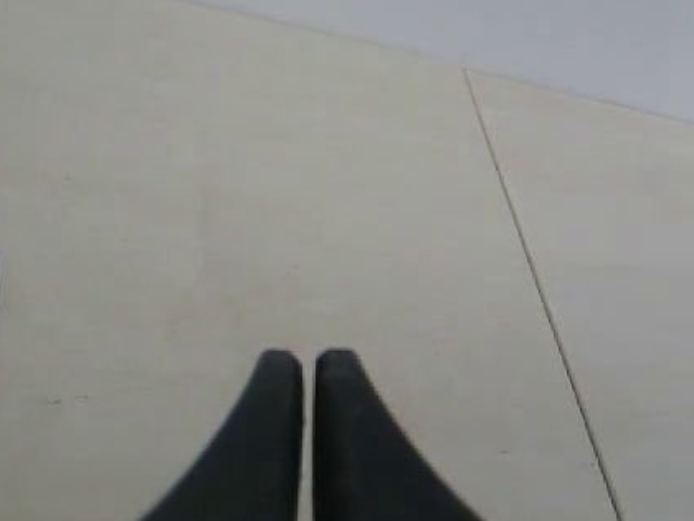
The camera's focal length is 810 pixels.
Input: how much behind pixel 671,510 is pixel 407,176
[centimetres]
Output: by 12.6 cm
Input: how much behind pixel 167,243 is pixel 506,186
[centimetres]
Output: by 16.6 cm
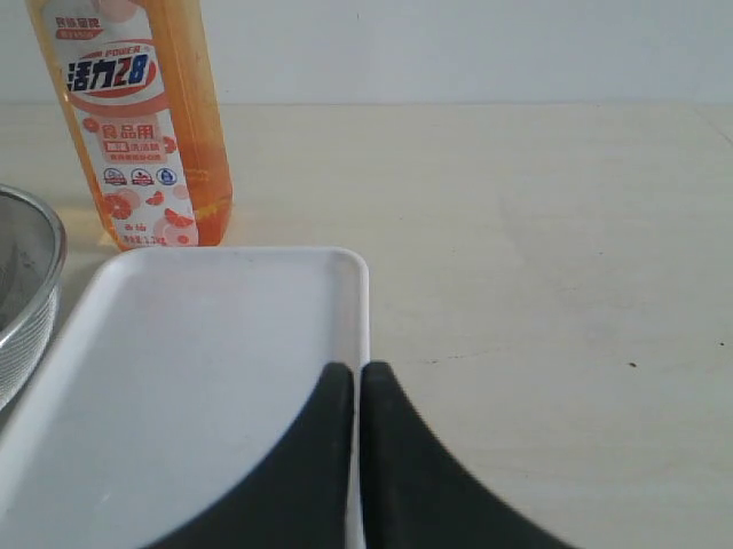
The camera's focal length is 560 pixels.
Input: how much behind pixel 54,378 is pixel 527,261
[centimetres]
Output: by 10.1 cm
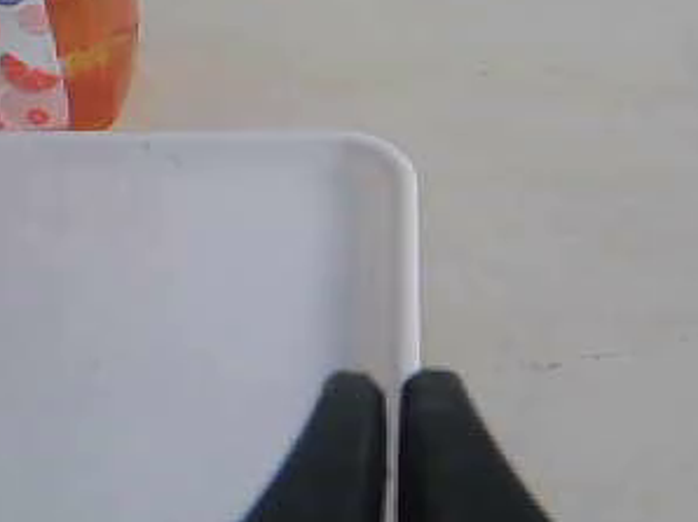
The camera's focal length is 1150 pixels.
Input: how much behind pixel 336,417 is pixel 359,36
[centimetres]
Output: by 39.0 cm
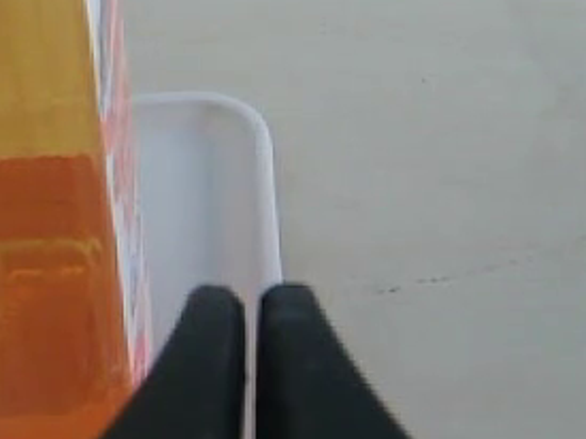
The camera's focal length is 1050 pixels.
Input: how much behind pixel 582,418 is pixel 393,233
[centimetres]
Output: by 5.5 cm
